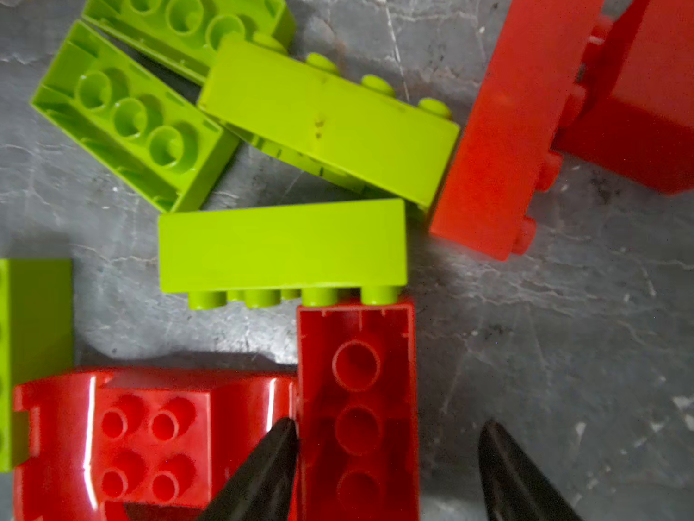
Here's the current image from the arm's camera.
Drawing a vertical line through the upturned red lego at pixel column 356, row 361, how many of the arch at pixel column 147, row 434 and the upturned red lego at pixel column 356, row 361 lie strictly to its right in the picture: one or none? Answer: none
If a vertical line swept across the image from right to left, which would it hit last: the upturned red lego at pixel column 356, row 361 or the arch at pixel column 147, row 434? Answer: the arch
